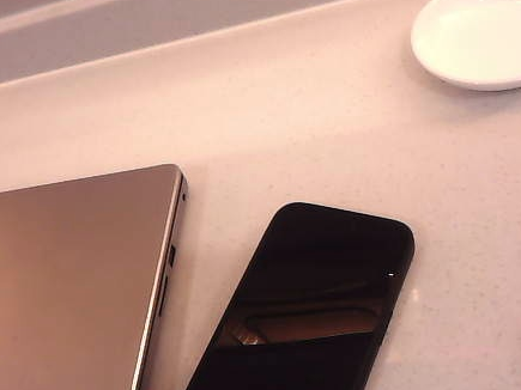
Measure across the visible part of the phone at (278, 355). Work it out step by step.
Actual size ≈ 7.9 cm
Edge pixels: (215, 332), (363, 387)
Size in the image = sqrt((363 - 215)^2 + (387 - 332)^2) = 158 px
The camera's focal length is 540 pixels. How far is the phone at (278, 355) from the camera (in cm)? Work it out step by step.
Depth = focal length * actual size / size in the image = 540 * 7.9 / 158 = 27.0 cm
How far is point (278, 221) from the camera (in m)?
0.306
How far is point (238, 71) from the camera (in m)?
0.414
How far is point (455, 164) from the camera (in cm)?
30.3
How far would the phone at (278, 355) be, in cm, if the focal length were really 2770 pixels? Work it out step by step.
Depth = focal length * actual size / size in the image = 2770 * 7.9 / 158 = 138.5 cm
